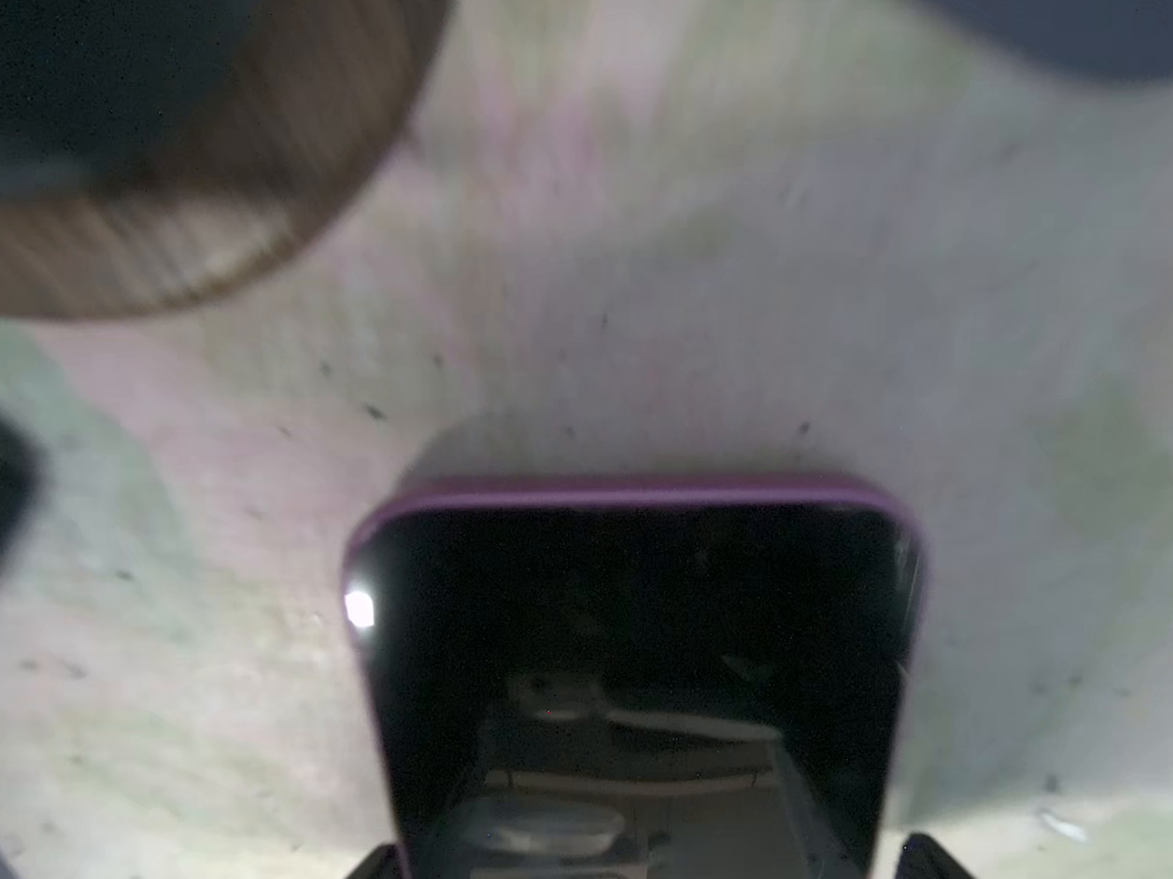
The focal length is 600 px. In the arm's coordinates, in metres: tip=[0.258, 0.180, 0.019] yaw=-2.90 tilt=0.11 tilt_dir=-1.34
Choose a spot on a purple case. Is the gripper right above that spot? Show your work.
Purple case: at (636, 709)
Going straight down, the gripper lands at: (638, 871)
Offset right in the image ≈ 0.001 m
Offset up in the image ≈ 0.032 m
Image right, in the arm's axes = (cos(yaw), sin(yaw)) = (cos(-2.90), sin(-2.90)) = (-0.971, -0.239)
Image up, in the arm's axes = (-sin(yaw), cos(yaw)) = (0.239, -0.971)
Move = offset right × image right + offset up × image up = 0.001 × (-0.971, -0.239) + 0.032 × (0.239, -0.971) = (0.007, -0.031) m
New position = tip + move = (0.258, 0.180) + (0.007, -0.031) = (0.265, 0.149) m
Distance to move = √(0.007² + (-0.031)²) = 0.032 m
Lined up (within 0.02 m)? 0.032 ≥ 0.02, so no
